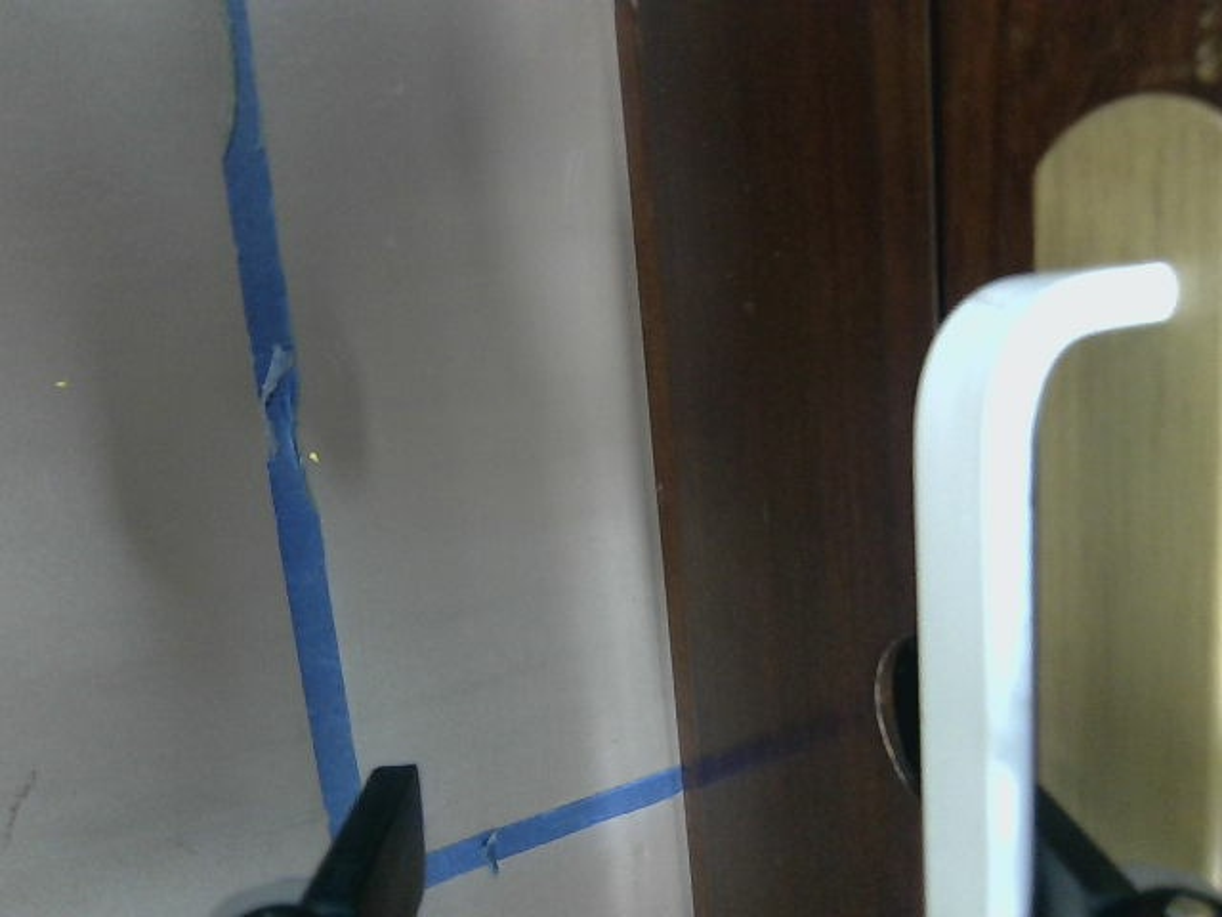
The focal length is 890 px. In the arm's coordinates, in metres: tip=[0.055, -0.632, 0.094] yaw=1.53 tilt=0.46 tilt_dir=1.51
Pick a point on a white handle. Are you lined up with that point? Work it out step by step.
White handle: pixel (974, 574)
Where the gripper would land: (505, 630)
Gap right in the image ≈ 0.013 m
Gap up in the image ≈ 0.048 m
Image right, in the arm's axes = (cos(yaw), sin(yaw)) = (cos(1.53), sin(1.53)) = (0.041, 0.999)
Image up, in the arm's axes = (-sin(yaw), cos(yaw)) = (-0.999, 0.041)
Move = gap right * image right + gap up * image up = 0.013 * (0.041, 0.999) + 0.048 * (-0.999, 0.041) = (-0.047, 0.015) m
Goal = tip + move = (0.055, -0.632) + (-0.047, 0.015) = (0.008, -0.617) m
Length of the move = sqrt((-0.047)^2 + 0.015^2) = 0.049 m
Lined up (within 0.02 m)? 0.049 >= 0.02, so no
